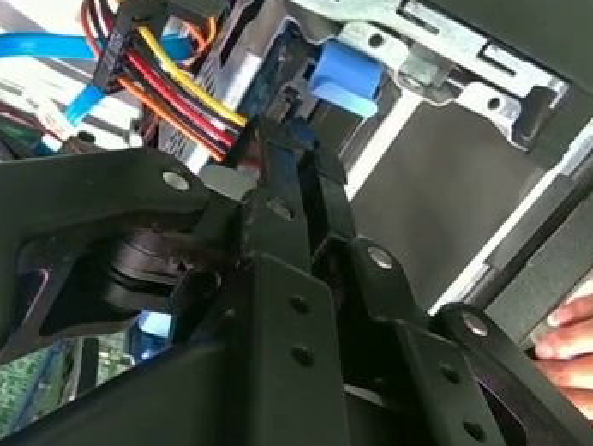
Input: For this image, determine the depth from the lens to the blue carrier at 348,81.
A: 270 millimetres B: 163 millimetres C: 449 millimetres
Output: B
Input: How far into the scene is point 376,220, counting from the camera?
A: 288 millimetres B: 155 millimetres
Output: A
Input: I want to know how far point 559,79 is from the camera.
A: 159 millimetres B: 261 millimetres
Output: A
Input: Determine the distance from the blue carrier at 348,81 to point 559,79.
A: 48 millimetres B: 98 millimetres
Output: A
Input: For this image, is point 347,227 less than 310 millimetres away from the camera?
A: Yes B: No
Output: A
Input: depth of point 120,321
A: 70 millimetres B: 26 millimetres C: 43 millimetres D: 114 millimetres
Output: D
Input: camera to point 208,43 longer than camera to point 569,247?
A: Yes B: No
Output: A
